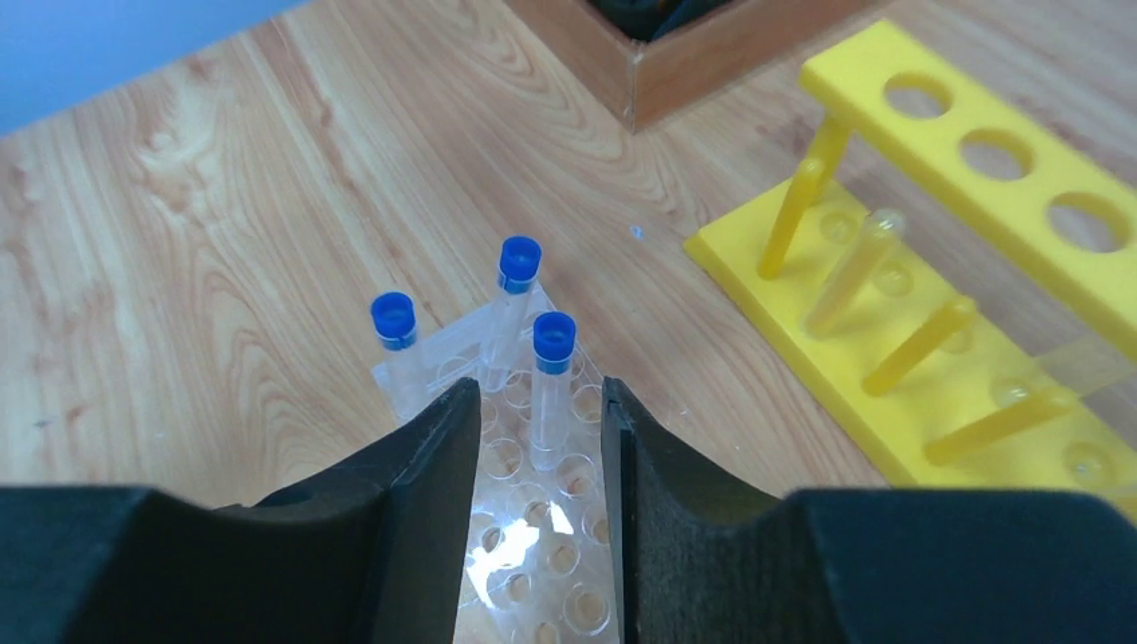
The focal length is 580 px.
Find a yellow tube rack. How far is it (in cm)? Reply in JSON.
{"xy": [897, 381], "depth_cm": 21.3}
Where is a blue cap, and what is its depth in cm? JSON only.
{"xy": [554, 328], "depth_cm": 16.7}
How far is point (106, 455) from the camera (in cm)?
25.4
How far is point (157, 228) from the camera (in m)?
0.310
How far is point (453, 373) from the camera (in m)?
0.253
